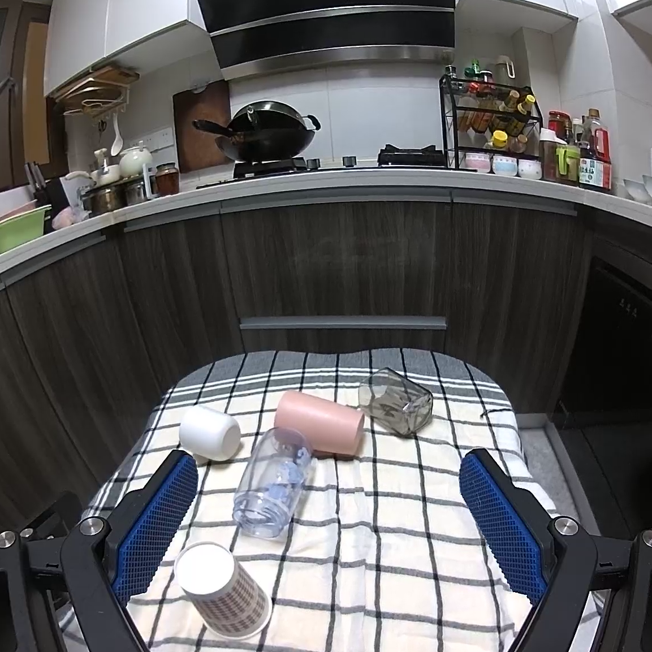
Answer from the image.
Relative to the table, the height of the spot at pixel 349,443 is 31 millimetres.
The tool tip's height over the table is 241 millimetres.
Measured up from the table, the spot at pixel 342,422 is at 54 millimetres.
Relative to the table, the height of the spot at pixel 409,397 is 52 millimetres.
